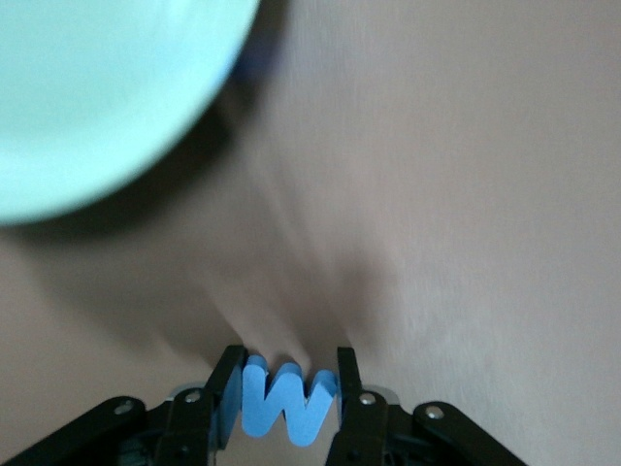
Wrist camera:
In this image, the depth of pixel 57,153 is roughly 13.8cm.
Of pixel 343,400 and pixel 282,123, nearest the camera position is pixel 343,400.
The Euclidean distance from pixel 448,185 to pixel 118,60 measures 13.1cm.
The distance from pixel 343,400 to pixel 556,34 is 15.1cm.
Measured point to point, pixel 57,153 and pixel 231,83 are 7.0cm apart.
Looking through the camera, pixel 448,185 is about 14.6cm away.
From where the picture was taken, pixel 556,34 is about 13.7cm away.
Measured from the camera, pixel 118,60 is 13.5cm away.
